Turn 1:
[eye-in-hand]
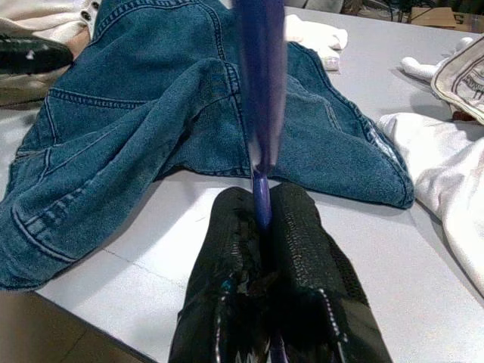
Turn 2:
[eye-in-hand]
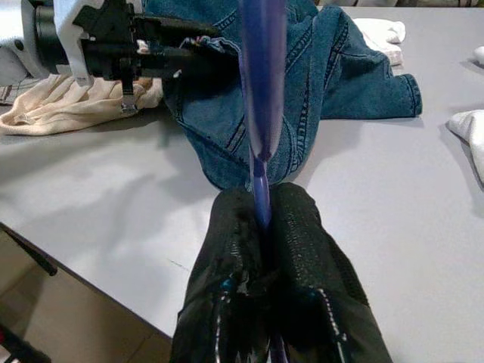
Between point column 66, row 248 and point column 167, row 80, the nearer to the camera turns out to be point column 66, row 248.
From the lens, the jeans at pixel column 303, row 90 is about 10.4 in away.
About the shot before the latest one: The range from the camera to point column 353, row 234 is 8.8 in.
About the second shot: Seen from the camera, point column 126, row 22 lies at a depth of 8.6 in.
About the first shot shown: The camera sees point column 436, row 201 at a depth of 9.2 in.
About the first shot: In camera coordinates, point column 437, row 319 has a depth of 7.1 in.
